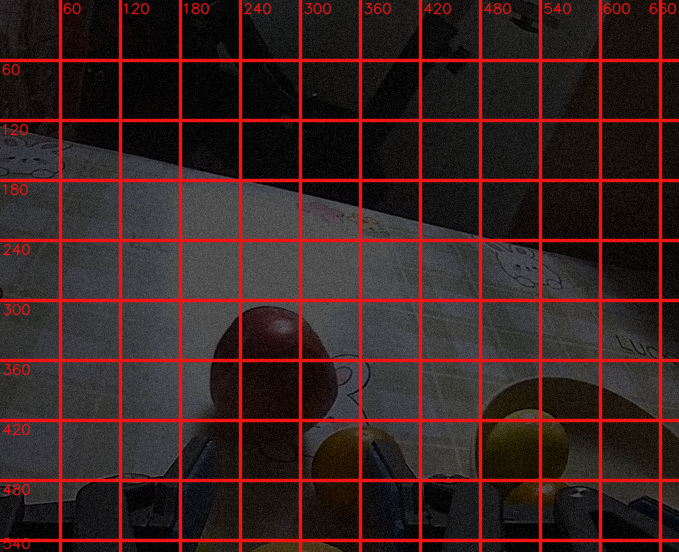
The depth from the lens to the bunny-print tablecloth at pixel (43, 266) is 0.33 m.
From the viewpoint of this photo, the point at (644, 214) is 0.65 m away.
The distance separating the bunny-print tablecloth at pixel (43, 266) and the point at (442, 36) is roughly 0.81 m.
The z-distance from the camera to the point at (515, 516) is 0.09 m.
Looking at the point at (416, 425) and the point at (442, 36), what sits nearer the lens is the point at (416, 425).
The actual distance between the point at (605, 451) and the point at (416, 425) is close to 0.13 m.
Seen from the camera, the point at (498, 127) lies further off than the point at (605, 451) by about 1.00 m.
